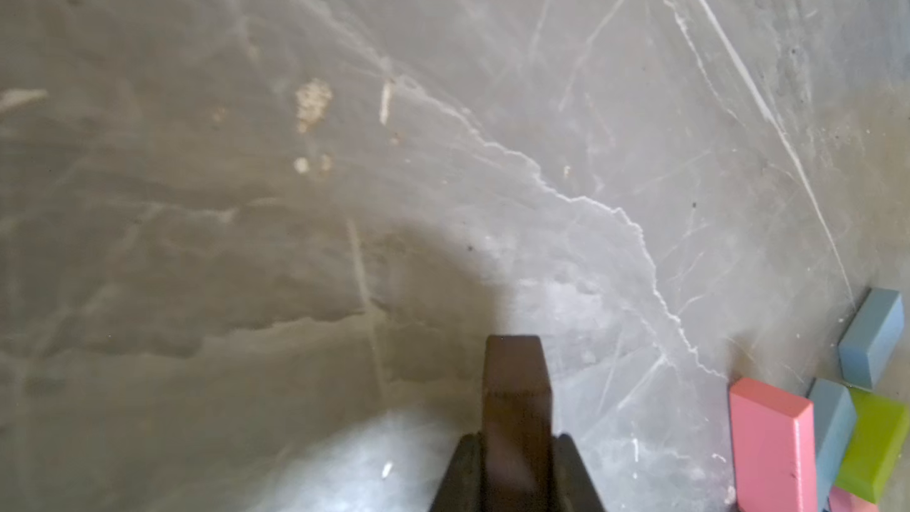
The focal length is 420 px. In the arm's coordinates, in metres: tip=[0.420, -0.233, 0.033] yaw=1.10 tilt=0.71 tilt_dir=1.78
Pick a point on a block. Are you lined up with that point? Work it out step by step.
Block: at (514, 396)
Spot straight below the gripper: (509, 456)
Error right in the image ≈ -0.006 m
Error up in the image ≈ 0.018 m
Image right, in the arm's axes = (cos(yaw), sin(yaw)) = (cos(1.10), sin(1.10)) = (0.454, 0.891)
Image up, in the arm's axes = (-sin(yaw), cos(yaw)) = (-0.891, 0.454)
Move = error right · image right + error up · image up = -0.006 · (0.454, 0.891) + 0.018 · (-0.891, 0.454) = (-0.019, 0.003) m
Target = tip + move = (0.420, -0.233) + (-0.019, 0.003) = (0.401, -0.230) m
Distance to move = √((-0.019)² + 0.003²) = 0.019 m
Lined up (within 0.02 m)? 0.019 < 0.02, so yes
